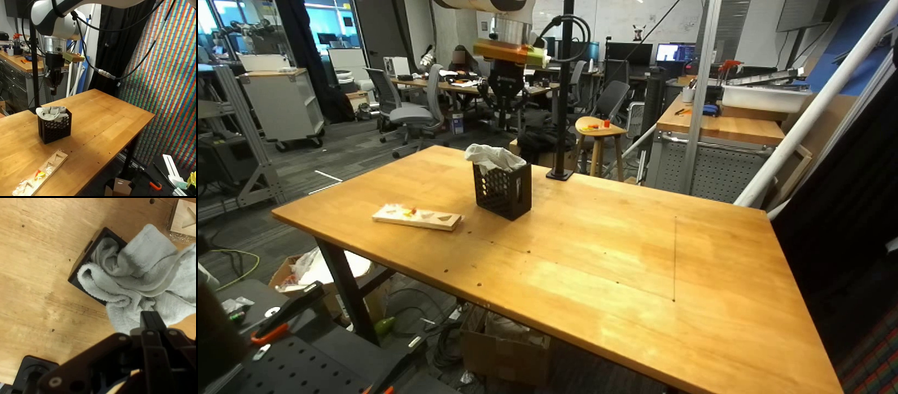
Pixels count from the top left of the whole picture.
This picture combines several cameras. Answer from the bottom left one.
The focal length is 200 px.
Please determine how far apart the spot at pixel (131, 357) and the spot at pixel (121, 306) are. (Unit: centimeters)
Answer:
distance from the spot at pixel (131, 357) to the spot at pixel (121, 306) is roughly 11.7cm
If you measured from the camera, how much farther would the spot at pixel (121, 306) be than the spot at pixel (131, 357) (centimeters)?
Answer:
Along the optical axis, the spot at pixel (121, 306) lies beyond the spot at pixel (131, 357) by 11.4cm.
Tell me the distance from the viewpoint to the spot at pixel (48, 328). (Unit: centimeters)
Answer:
The distance from the camera to the spot at pixel (48, 328) comes out to 40.2cm.
